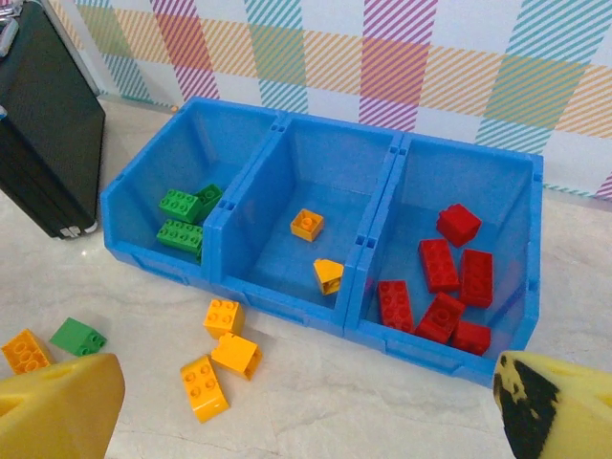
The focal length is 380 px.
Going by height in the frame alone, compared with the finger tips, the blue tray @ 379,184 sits higher.
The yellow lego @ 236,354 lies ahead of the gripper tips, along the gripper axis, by 22.1 centimetres.
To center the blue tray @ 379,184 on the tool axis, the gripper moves 8.0 centimetres right and 6.0 centimetres down.
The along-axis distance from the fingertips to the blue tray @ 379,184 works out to 31.6 centimetres.
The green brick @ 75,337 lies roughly 41.4 centimetres from the fingertips.
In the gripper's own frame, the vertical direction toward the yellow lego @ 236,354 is down.
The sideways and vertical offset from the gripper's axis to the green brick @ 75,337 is 25.3 centimetres left and 21.5 centimetres down.
